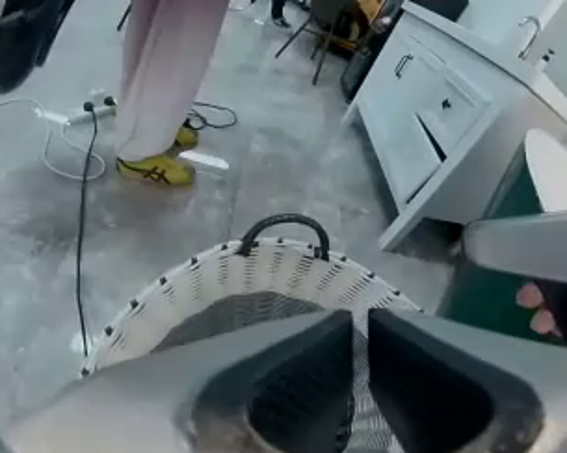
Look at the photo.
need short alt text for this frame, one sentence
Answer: A gripper hovers over a white woven basket on a gray floor, with a person and a white cabinet nearby.
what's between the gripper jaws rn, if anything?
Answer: Nothing, they look empty
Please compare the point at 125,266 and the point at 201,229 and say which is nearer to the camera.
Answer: point at 125,266
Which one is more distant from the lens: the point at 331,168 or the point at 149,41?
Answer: point at 331,168
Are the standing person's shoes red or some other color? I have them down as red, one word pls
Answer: Yellow
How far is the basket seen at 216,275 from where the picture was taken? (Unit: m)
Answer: 0.379
